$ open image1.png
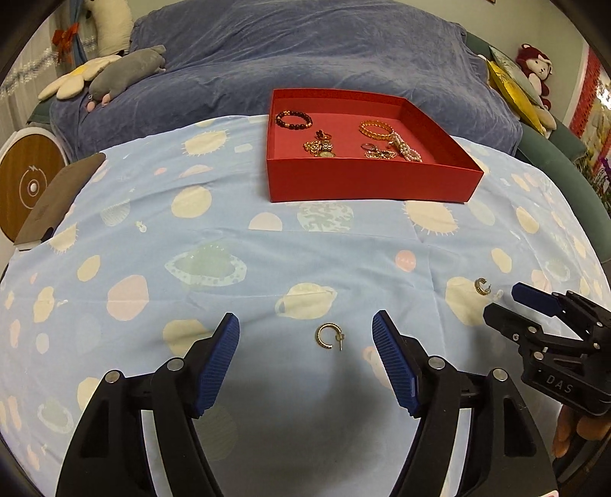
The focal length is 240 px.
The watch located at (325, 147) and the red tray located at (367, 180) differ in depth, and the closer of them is the red tray.
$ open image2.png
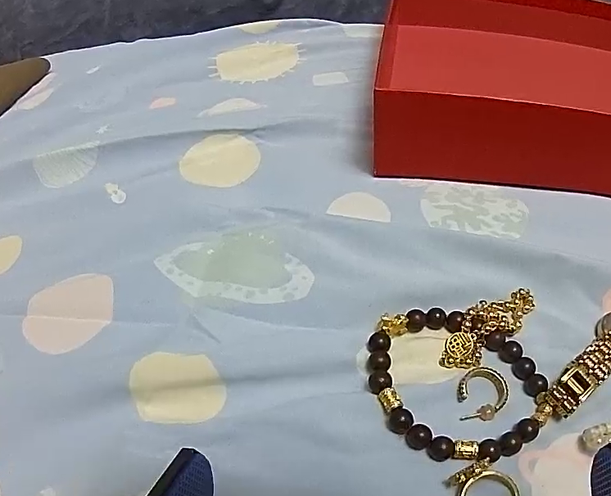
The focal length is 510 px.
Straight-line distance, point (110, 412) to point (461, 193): 185 mm.
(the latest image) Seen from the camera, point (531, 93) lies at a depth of 319 mm.
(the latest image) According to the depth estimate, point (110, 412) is 168 mm from the camera.
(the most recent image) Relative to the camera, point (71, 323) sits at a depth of 202 mm.
